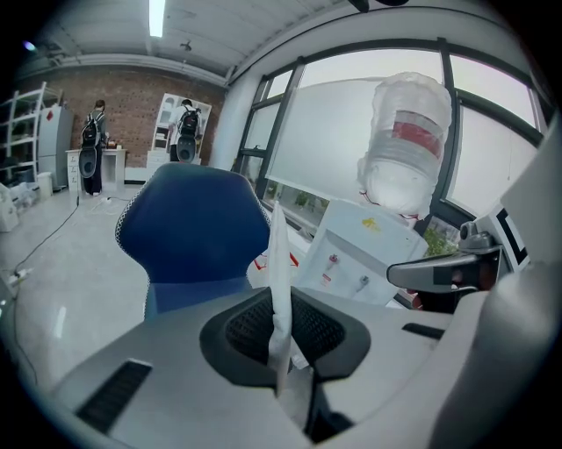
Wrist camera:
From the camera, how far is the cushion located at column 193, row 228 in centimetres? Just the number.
34.0
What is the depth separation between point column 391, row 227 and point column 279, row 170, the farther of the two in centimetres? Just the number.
137.9
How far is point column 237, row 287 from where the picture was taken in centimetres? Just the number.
47.5
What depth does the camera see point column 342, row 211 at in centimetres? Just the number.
37.9
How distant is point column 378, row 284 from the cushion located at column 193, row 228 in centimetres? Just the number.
56.2
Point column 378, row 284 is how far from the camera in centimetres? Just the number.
31.9
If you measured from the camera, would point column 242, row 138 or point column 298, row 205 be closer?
point column 298, row 205
